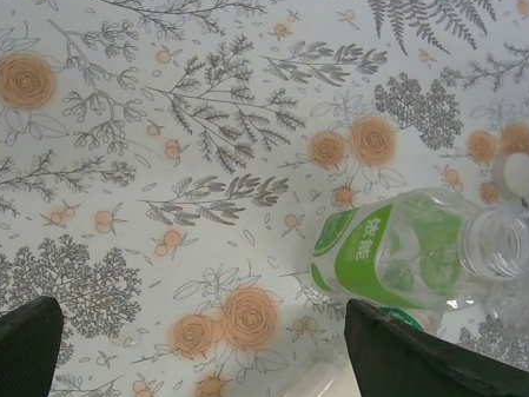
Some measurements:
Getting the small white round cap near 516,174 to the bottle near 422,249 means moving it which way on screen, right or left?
left
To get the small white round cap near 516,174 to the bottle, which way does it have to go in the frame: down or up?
down
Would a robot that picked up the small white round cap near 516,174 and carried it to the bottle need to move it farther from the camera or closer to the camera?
closer
